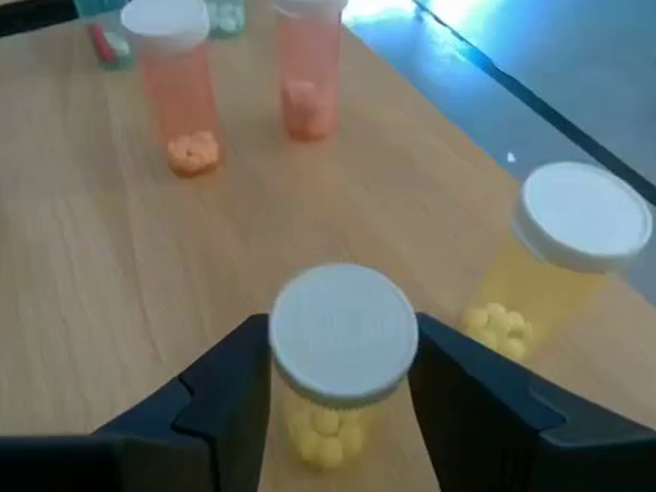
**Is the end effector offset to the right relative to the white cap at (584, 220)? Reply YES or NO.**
NO

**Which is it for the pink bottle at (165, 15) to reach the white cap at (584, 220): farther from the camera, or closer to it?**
closer

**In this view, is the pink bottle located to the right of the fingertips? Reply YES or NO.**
NO

